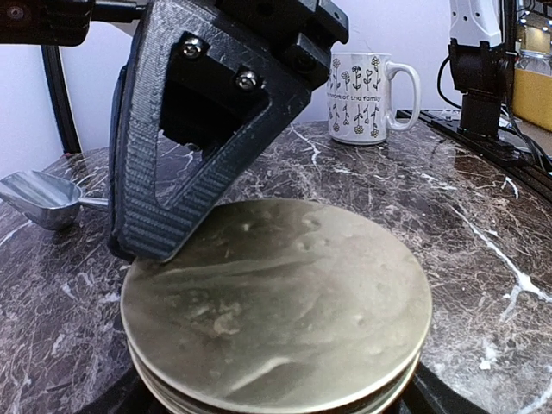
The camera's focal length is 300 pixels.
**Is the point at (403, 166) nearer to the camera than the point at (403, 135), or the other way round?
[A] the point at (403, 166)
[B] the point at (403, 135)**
[A] the point at (403, 166)

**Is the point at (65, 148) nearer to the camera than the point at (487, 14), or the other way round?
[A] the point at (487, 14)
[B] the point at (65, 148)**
[A] the point at (487, 14)

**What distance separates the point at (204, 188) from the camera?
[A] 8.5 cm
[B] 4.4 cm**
[A] 8.5 cm

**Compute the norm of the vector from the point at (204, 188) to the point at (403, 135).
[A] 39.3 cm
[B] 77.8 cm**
[A] 39.3 cm

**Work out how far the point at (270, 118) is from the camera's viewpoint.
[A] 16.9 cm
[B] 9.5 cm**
[B] 9.5 cm

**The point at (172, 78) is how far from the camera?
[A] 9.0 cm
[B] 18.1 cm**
[A] 9.0 cm

